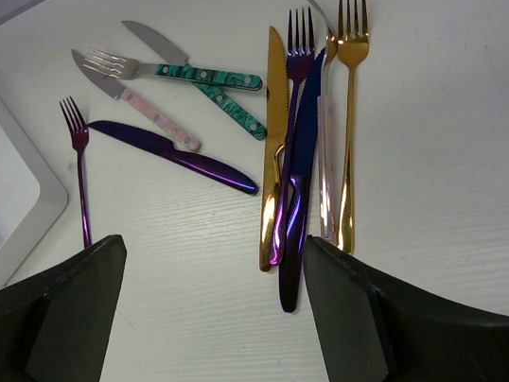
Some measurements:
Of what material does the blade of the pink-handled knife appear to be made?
Metal
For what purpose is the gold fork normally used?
Picking up and eating food
Is the pink-handled knife at (144, 111) left or right of the robot hand?
left
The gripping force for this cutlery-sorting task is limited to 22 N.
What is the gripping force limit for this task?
22 N
Tell me whether the jaws would still fall short of the teal-handled knife at (224, 104) once pushed 0.14 m along their axis. Return a boolean.
True
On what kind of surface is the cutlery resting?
A flat, white surface
